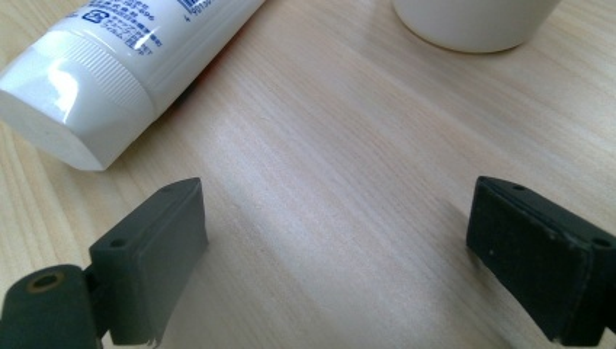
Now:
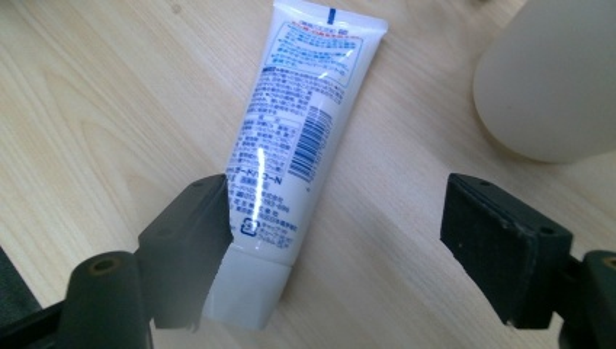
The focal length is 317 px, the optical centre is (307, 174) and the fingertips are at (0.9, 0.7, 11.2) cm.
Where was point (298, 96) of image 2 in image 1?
out of view
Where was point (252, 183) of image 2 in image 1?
out of view
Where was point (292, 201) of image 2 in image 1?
[161, 16]
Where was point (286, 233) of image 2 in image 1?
[143, 38]
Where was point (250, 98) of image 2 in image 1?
out of view
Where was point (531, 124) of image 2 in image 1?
out of view
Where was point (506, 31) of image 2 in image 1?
out of view
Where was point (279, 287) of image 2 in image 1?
[129, 109]
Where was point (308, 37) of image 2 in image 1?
out of view
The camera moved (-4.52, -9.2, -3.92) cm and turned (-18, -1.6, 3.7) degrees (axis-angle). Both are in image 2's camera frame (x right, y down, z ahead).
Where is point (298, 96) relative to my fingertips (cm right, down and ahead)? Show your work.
Same point in image 1: out of view, so can't triangulate
Depth ≈ 13.8 cm
Right of the camera = (x − centre x) × depth / focal length = (298 − 307) × 13.8 / 317 = -0.4 cm
Down from the camera = (y − centre y) × depth / focal length = (96 − 174) × 13.8 / 317 = -3.4 cm
From the fingertips = (right, down, depth) − fingertips = (-0.4, -3.4, 13.8) − (0.9, 0.7, 11.2) = (-1.3, -4.1, 2.6) cm
Is that point where the fingertips would close? no
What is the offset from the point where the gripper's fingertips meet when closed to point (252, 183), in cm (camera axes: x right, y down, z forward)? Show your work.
Same point in image 1: out of view, so can't triangulate
Depth ≈ 12.4 cm
Right of the camera = (x − centre x) × depth / focal length = (252 − 307) × 12.4 / 317 = -2.2 cm
Down from the camera = (y − centre y) × depth / focal length = (183 − 174) × 12.4 / 317 = 0.4 cm
From the fingertips = (right, down, depth) − fingertips = (-2.2, 0.4, 12.4) − (0.9, 0.7, 11.2) = (-3.1, -0.3, 1.2) cm
Is that point where the fingertips would close? maybe
